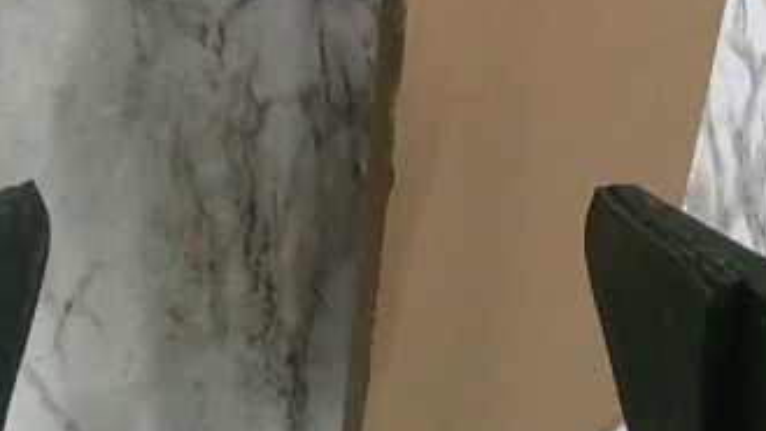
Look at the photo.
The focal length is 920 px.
tool tip to the plain brown cardboard paper box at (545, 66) along axis: 6 cm
